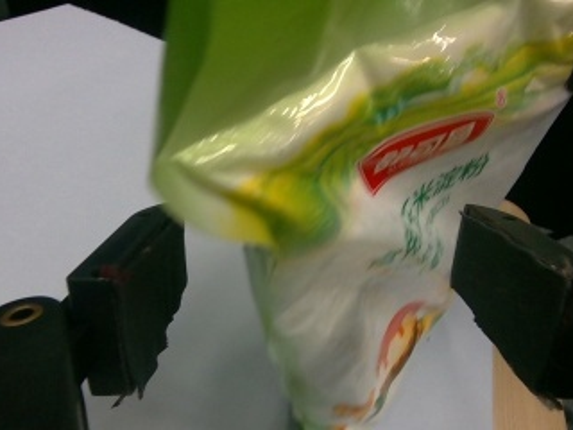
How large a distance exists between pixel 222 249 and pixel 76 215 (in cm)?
9.3

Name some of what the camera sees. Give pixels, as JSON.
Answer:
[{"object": "bag", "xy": [335, 223]}]

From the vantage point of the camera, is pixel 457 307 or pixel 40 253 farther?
pixel 457 307

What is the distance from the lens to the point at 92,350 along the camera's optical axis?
2.78 inches

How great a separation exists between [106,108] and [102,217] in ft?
0.42

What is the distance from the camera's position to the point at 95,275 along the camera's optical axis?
0.07 meters

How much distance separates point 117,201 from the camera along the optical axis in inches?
10.04

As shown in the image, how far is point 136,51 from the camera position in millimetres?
411

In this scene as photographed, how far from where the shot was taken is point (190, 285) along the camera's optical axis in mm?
222

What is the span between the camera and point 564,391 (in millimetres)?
72

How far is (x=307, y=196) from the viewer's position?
0.285ft

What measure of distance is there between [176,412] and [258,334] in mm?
56

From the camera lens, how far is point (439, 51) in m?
0.09

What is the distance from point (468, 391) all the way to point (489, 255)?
0.542 ft

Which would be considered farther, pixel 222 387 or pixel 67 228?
pixel 67 228

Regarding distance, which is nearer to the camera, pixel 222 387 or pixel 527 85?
pixel 527 85

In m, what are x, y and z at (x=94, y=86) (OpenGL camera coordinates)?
(-0.172, 0.114, -0.344)

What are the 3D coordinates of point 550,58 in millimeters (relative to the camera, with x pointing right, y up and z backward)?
(75, 45, -110)
